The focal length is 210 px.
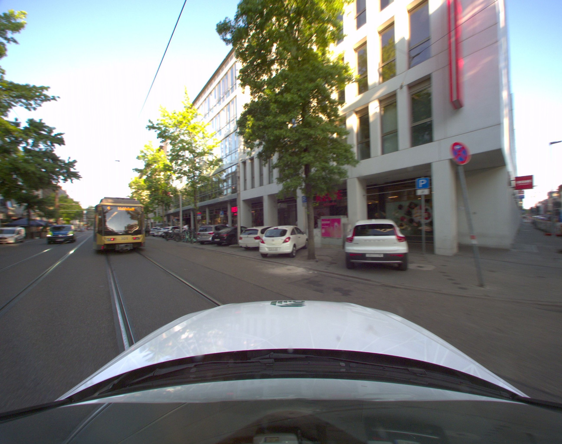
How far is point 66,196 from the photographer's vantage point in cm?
5820

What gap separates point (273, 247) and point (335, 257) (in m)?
2.83

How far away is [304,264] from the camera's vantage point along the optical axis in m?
8.37

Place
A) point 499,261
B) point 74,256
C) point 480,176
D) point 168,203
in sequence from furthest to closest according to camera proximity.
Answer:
1. point 168,203
2. point 74,256
3. point 480,176
4. point 499,261

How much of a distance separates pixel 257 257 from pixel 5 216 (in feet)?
136

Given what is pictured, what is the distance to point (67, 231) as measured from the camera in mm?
22544

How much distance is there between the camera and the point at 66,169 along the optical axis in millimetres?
24767

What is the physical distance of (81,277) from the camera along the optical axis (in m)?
6.56

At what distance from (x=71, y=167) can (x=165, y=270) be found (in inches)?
1172

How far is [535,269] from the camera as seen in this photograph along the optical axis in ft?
20.1

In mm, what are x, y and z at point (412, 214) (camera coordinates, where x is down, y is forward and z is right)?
(-358, 12671, 7663)

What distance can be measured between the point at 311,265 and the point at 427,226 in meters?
8.35

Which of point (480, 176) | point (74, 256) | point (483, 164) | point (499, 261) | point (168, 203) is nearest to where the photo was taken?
point (499, 261)

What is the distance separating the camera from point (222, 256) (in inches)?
426

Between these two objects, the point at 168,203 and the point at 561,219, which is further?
the point at 168,203

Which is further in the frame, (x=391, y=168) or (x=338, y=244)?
(x=338, y=244)

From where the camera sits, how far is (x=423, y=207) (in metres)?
12.2

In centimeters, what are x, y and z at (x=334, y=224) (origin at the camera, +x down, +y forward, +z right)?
(22, 1160, 273)

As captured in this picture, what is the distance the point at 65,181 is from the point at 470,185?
124ft

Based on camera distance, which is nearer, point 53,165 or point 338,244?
point 338,244

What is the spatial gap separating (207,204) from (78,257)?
16.7 meters

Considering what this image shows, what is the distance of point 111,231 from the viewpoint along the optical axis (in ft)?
38.2

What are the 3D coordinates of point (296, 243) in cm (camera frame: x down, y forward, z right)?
(110, 1031, 58)
